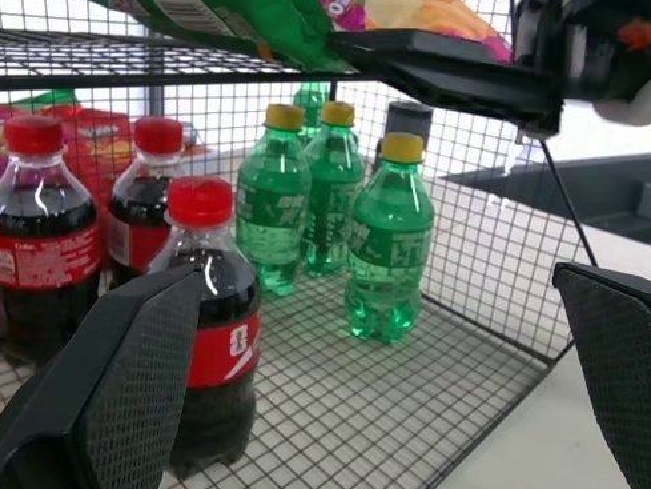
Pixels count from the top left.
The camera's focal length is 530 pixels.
depth from camera for pixel x=344, y=213
Answer in meters.
0.467 metres

Which is the more distant of pixel x=637, y=53 and pixel x=207, y=436?
Pixel x=207, y=436

Is the separation between pixel x=167, y=415 and the camera under 0.2 metres? Yes or no?
Yes

Which is the more distant of pixel x=47, y=144 and pixel x=646, y=313?
Pixel x=47, y=144

Distance of pixel x=344, y=213 relative to pixel x=167, y=415? Answer in meters.
0.391 metres

distance from camera to pixel x=332, y=143? Answer in meters.
0.449 metres

How far apart are pixel x=207, y=436 and pixel x=332, y=143 in real space, point to point? Answer in meters.
0.264 metres

